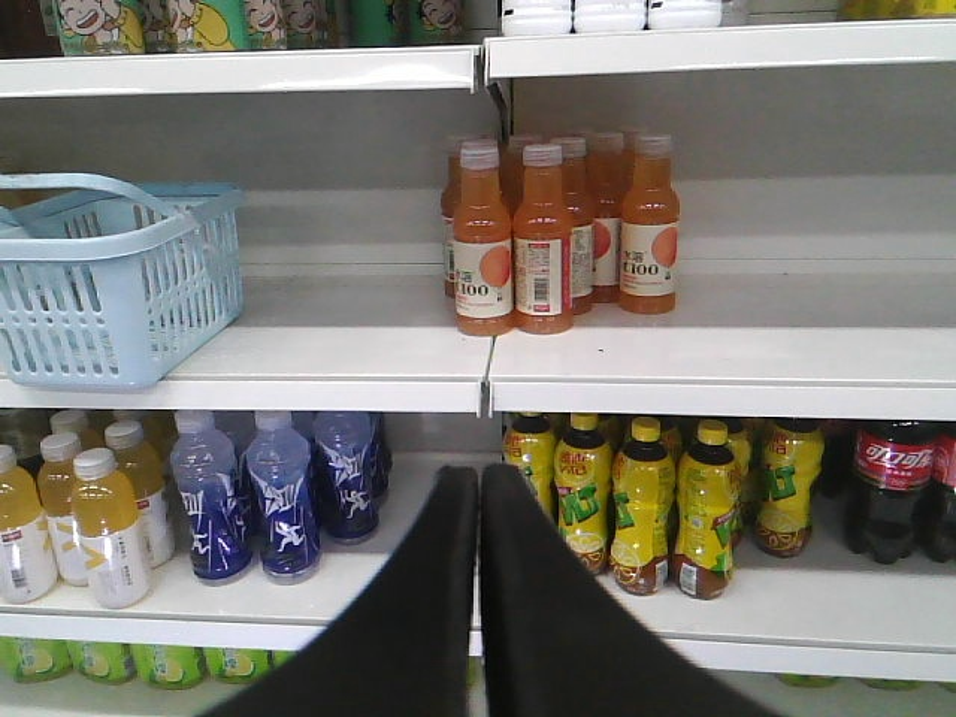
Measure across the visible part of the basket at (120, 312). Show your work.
True size ≈ 19.1 cm
Opposite edges: (120, 181), (120, 387)
Size in the image = 387 - 181 = 206 px
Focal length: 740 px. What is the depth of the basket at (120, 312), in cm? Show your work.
Depth = focal length × true size / size in the image = 740 × 19.1 / 206 = 68.6 cm
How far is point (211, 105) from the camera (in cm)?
97.7
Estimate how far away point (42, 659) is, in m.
1.076
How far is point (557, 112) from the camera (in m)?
0.952
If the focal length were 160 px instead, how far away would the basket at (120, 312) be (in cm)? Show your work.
Depth = focal length × true size / size in the image = 160 × 19.1 / 206 = 14.8 cm
